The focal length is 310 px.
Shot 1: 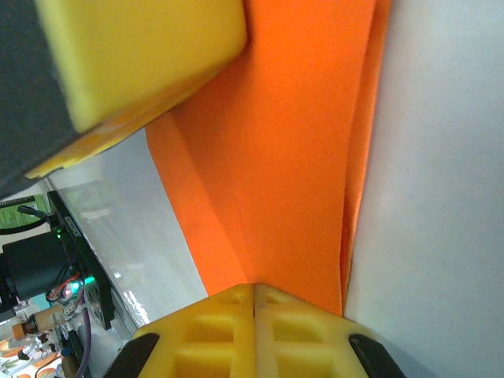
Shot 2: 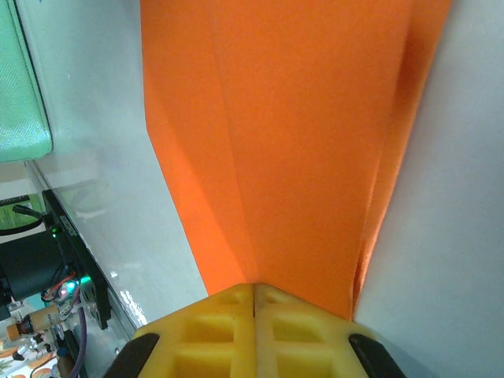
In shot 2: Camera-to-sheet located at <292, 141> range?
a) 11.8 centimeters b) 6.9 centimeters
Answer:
b) 6.9 centimeters
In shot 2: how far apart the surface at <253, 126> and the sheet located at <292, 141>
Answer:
1.3 centimeters
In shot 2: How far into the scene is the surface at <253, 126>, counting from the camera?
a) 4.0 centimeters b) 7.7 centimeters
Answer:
b) 7.7 centimeters
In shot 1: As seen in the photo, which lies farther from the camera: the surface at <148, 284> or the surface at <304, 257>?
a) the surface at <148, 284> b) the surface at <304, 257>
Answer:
a) the surface at <148, 284>
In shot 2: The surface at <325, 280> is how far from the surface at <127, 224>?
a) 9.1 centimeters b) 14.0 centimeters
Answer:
b) 14.0 centimeters
